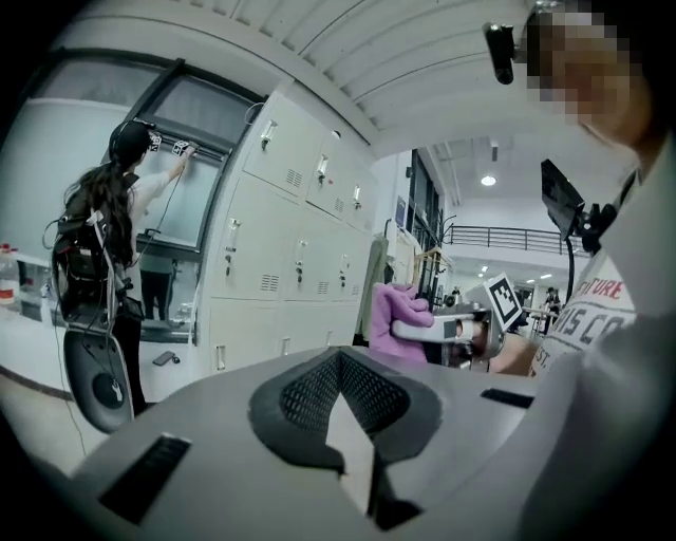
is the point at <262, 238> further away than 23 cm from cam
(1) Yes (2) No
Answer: (1) Yes
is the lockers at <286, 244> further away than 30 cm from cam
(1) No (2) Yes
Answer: (2) Yes
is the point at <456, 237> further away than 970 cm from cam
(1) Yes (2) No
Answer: (2) No
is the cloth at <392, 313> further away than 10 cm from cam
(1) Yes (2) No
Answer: (1) Yes
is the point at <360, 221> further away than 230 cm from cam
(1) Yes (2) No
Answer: (2) No
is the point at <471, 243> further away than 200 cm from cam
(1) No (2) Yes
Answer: (2) Yes
